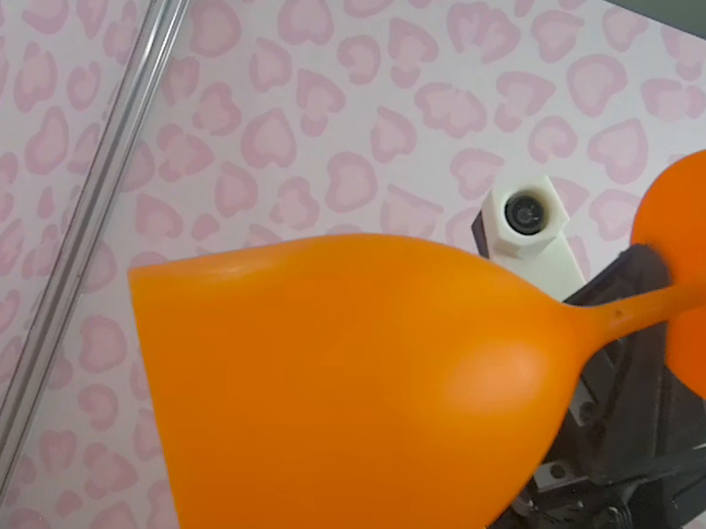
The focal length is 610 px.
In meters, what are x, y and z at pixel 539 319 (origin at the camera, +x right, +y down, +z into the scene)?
(0.046, 0.013, 0.154)

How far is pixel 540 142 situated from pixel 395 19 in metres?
0.234

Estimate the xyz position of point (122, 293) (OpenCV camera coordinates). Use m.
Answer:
(-0.306, 0.037, 0.785)

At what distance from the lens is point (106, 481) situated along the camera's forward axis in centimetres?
77.6

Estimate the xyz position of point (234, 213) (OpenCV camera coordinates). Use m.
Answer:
(-0.158, -0.060, 0.788)

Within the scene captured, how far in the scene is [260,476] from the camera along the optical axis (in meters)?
0.114

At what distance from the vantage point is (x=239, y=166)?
2.591ft

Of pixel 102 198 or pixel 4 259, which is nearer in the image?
pixel 4 259

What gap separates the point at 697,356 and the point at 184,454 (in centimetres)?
15.8

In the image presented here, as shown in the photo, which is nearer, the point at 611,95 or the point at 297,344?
the point at 297,344

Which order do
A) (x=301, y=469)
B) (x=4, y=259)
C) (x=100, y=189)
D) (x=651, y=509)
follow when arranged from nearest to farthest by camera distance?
(x=301, y=469) < (x=651, y=509) < (x=4, y=259) < (x=100, y=189)

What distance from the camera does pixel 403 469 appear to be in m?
0.123

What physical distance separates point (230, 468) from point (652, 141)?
2.613ft

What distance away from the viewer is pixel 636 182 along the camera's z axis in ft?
2.564

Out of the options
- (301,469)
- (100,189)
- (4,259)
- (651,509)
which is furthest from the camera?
(100,189)

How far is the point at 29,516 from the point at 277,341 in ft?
2.735

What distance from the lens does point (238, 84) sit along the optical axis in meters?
0.793

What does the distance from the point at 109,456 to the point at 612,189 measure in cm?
72.1

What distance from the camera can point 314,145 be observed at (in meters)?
0.790

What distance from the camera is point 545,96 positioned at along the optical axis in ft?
2.590

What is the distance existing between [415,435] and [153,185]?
28.80 inches

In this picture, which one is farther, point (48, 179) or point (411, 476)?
point (48, 179)

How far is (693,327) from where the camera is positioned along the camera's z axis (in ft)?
0.621
